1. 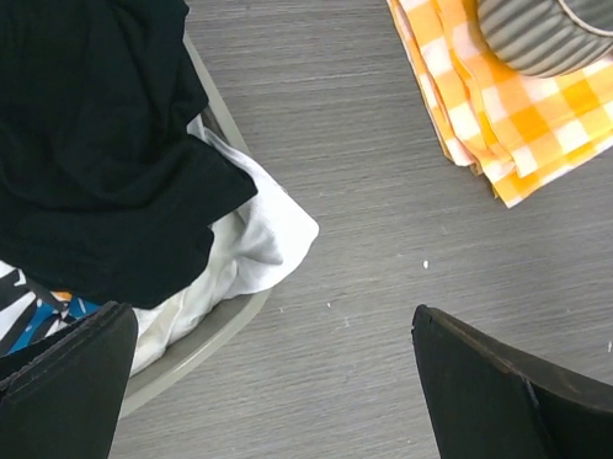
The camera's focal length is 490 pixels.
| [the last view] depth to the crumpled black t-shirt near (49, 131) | 24 centimeters |
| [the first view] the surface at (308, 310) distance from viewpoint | 34 centimeters |
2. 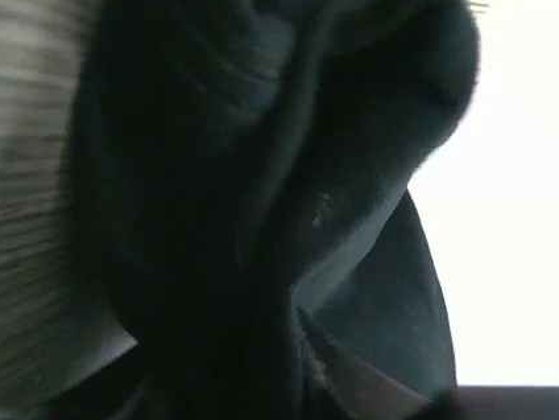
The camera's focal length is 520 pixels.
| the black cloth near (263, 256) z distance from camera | 9 centimeters |
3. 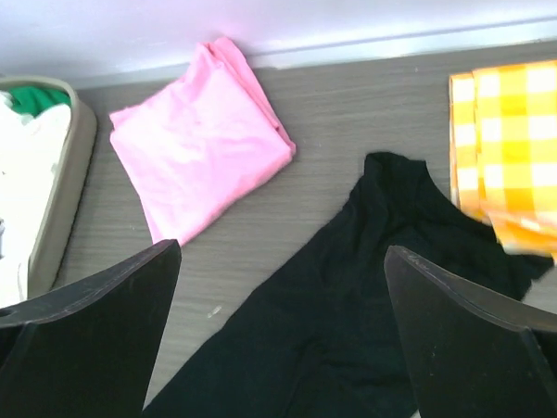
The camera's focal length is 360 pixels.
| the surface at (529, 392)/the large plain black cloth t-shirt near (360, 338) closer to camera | The surface at (529, 392) |
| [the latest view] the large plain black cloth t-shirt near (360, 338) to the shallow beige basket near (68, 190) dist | 45 centimeters |
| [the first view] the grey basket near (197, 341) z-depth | 27 centimeters |
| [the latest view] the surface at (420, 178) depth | 40 centimeters |
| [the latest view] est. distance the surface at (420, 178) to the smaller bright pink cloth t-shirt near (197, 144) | 28 centimeters |
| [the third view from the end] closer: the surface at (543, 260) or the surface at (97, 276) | The surface at (97, 276) |
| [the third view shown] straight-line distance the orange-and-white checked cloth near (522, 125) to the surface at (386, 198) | 16 centimeters |
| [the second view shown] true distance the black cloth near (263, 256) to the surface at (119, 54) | 4 centimeters |
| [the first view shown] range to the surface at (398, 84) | 36 centimeters |
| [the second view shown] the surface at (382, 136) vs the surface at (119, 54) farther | The surface at (382, 136) |
